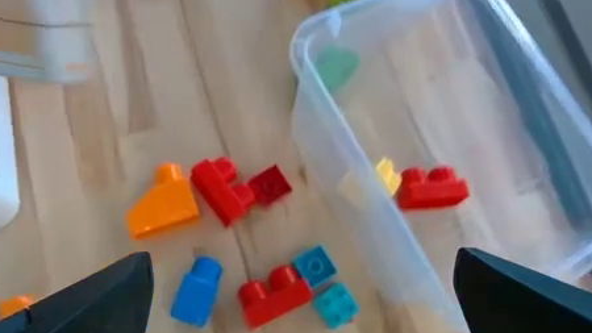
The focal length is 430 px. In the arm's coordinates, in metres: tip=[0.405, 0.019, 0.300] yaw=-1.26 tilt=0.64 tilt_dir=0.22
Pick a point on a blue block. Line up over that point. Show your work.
Blue block: pixel (199, 290)
Where the gripper would land: (264, 312)
Offset right in the image ≈ -0.056 m
Offset up in the image ≈ 0.018 m
Image right, in the arm's axes = (cos(yaw), sin(yaw)) = (cos(-1.26), sin(-1.26)) = (0.306, -0.952)
Image up, in the arm's axes = (-sin(yaw), cos(yaw)) = (0.952, 0.306)
Move = offset right × image right + offset up × image up = -0.056 × (0.306, -0.952) + 0.018 × (0.952, 0.306) = (0.000, 0.059) m
Target = tip + move = (0.405, 0.019) + (0.000, 0.059) = (0.405, 0.078) m
Distance to move = √(0.000² + 0.059²) = 0.059 m
Lined up before the move (within 0.02 m)? 0.059 ≥ 0.02, so no
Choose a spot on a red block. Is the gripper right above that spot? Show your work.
Red block: pixel (433, 186)
Where the gripper would land: (264, 312)
Offset right in the image ≈ 0.167 m
Offset up in the image ≈ 0.123 m
Image right, in the arm's axes = (cos(yaw), sin(yaw)) = (cos(-1.26), sin(-1.26)) = (0.306, -0.952)
Image up, in the arm's axes = (-sin(yaw), cos(yaw)) = (0.952, 0.306)
Move = offset right × image right + offset up × image up = 0.167 × (0.306, -0.952) + 0.123 × (0.952, 0.306) = (0.168, -0.121) m
Target = tip + move = (0.405, 0.019) + (0.168, -0.121) = (0.573, -0.102) m
Distance to move = √(0.168² + (-0.121)²) = 0.207 m
Lined up (within 0.02 m)? 0.207 ≥ 0.02, so no
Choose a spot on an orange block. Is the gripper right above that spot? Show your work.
Orange block: pixel (161, 202)
Where the gripper would land: (264, 312)
Offset right in the image ≈ -0.094 m
Offset up in the image ≈ 0.095 m
Image right, in the arm's axes = (cos(yaw), sin(yaw)) = (cos(-1.26), sin(-1.26)) = (0.306, -0.952)
Image up, in the arm's axes = (-sin(yaw), cos(yaw)) = (0.952, 0.306)
Move = offset right × image right + offset up × image up = -0.094 × (0.306, -0.952) + 0.095 × (0.952, 0.306) = (0.062, 0.119) m
Target = tip + move = (0.405, 0.019) + (0.062, 0.119) = (0.467, 0.138) m
Distance to move = √(0.062² + 0.119²) = 0.134 m
Lined up (within 0.02 m)? 0.134 ≥ 0.02, so no
